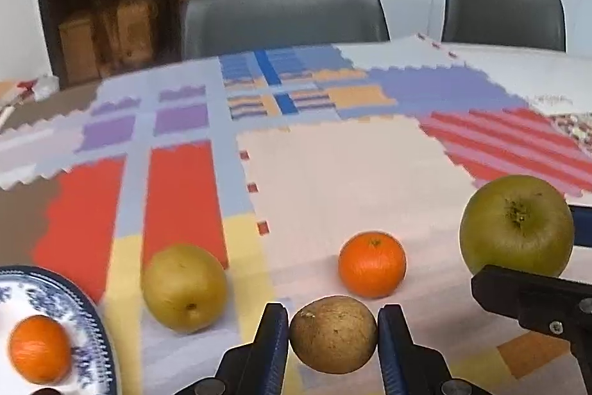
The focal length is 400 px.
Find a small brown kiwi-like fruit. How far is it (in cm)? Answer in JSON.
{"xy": [333, 335], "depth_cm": 10.9}
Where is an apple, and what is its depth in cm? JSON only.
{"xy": [515, 226], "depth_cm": 13.8}
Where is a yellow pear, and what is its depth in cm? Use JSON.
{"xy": [185, 287], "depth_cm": 18.9}
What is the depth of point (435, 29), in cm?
119.5
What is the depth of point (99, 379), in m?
0.169
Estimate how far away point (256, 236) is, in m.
0.277
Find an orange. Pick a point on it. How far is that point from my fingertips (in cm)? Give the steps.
Where the fingertips would meet: pixel (331, 319), depth ~ 13.1 cm
Orange: pixel (371, 263), depth ~ 22.3 cm
Ahead = object depth - fingertip depth = 22.3 - 13.1 = 9.2 cm
Right of the fingertips ~ 2.3 cm
Down from the fingertips ~ -0.8 cm
Straight-line distance = sqrt(ahead**2 + right**2 + down**2) = sqrt(9.2**2 + 2.3**2 + (-0.8)**2) = 9.5 cm
